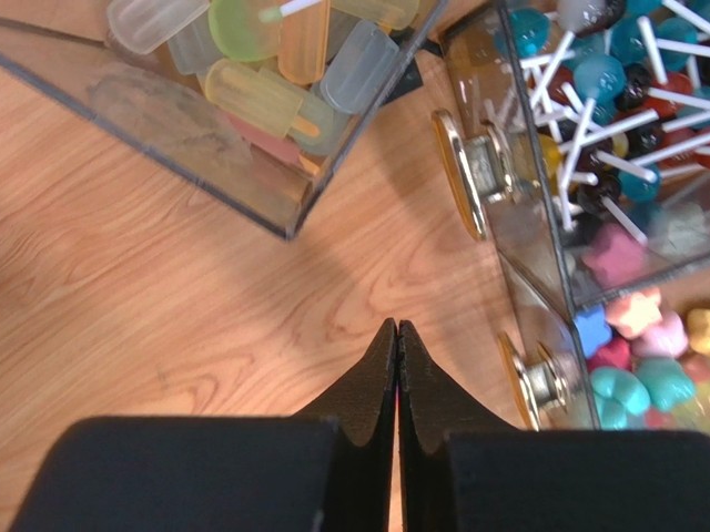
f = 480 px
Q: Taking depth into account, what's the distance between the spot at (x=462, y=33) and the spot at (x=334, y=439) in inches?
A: 5.4
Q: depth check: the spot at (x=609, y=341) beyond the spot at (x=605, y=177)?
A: Yes
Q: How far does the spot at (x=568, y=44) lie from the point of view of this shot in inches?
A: 5.5
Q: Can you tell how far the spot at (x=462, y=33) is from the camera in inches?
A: 5.5
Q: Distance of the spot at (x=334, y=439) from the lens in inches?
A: 1.3
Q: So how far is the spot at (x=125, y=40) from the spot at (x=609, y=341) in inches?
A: 8.0
